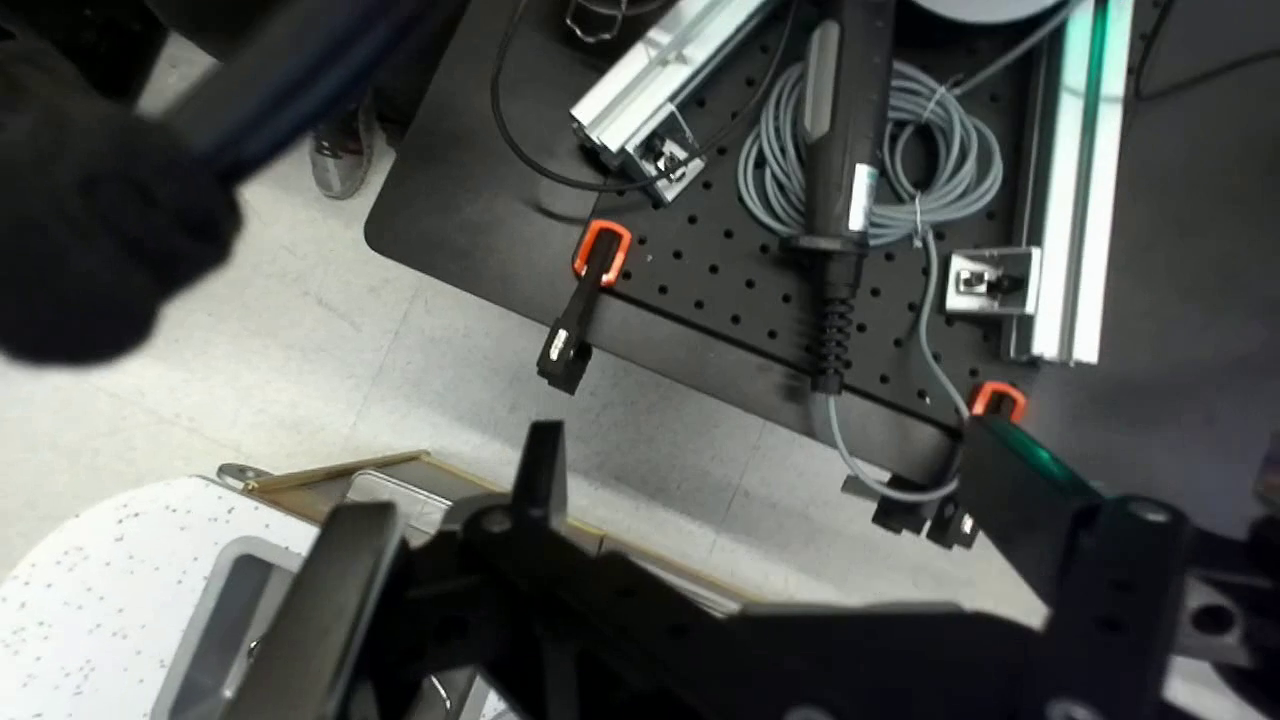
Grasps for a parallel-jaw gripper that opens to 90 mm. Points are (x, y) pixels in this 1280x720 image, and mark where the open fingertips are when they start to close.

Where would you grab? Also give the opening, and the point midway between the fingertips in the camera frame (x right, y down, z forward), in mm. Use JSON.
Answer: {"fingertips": [[559, 296], [607, 315]], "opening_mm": 34, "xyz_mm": [-37, -36, 481]}

